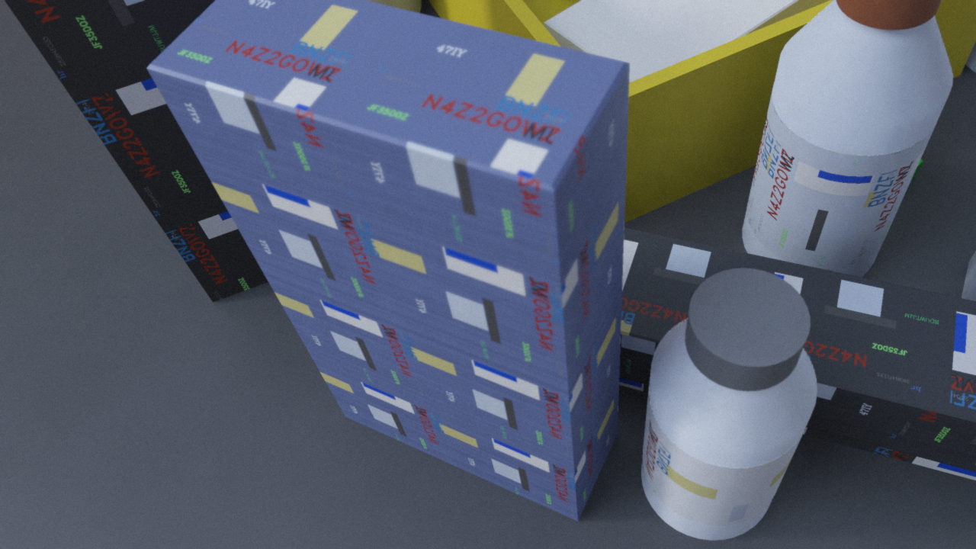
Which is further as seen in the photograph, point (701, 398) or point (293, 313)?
point (293, 313)

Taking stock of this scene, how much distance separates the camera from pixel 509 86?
0.548 ft

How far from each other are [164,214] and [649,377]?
19.7 centimetres

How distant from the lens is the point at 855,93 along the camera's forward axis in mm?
261

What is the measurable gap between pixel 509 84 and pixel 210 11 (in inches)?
3.06

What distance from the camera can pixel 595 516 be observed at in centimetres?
29.5

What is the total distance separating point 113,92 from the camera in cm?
27.5

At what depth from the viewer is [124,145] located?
0.29 m

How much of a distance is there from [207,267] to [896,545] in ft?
0.93

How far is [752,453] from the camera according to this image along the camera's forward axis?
22.5cm

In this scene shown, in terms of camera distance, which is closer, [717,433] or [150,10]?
[717,433]

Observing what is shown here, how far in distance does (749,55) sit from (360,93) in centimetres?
20.4

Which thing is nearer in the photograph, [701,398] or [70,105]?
[701,398]

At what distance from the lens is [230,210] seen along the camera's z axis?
22.4 centimetres

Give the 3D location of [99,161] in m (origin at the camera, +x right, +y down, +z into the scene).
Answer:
(-0.204, -0.059, 0.433)

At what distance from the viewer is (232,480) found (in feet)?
1.04

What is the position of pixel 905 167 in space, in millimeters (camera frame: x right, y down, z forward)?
(144, -37, 284)

